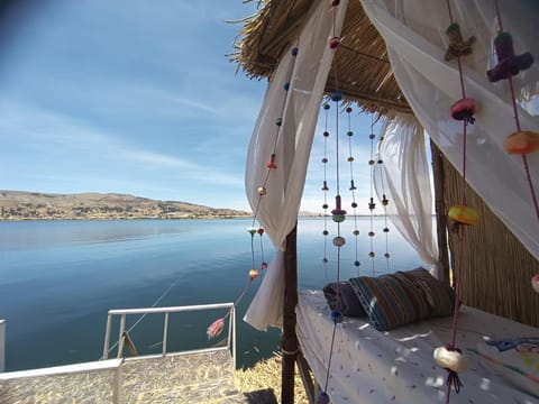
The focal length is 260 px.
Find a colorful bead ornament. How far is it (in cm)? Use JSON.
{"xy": [353, 185], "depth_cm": 152.1}
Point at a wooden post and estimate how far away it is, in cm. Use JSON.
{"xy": [440, 212], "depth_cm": 160.0}
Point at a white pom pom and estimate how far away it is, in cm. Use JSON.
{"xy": [450, 359], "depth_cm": 55.3}
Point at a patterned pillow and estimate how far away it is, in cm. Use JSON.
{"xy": [402, 297], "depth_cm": 107.4}
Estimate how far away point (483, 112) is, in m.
0.551
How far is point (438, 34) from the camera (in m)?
0.621
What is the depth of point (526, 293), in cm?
119.8
